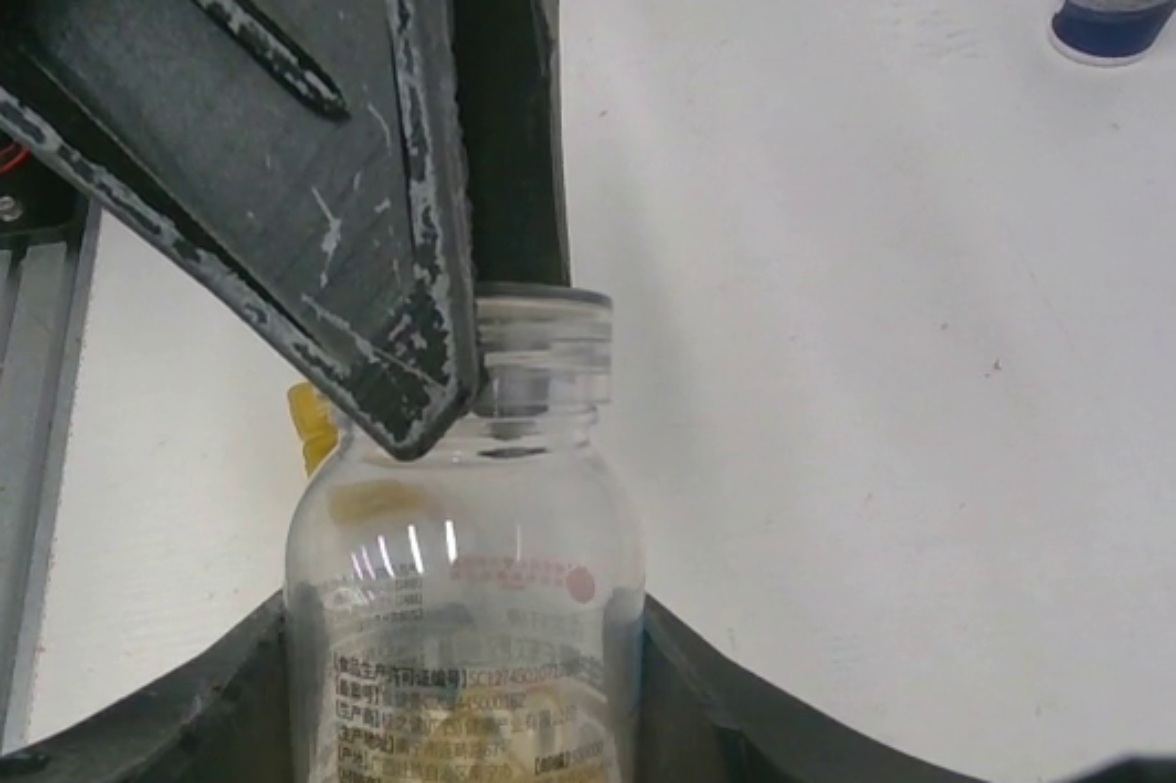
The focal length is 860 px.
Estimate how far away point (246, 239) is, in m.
0.09
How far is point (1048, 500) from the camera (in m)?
0.34
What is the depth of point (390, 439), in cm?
9.4
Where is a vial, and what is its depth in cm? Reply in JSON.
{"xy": [465, 582], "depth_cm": 10.6}
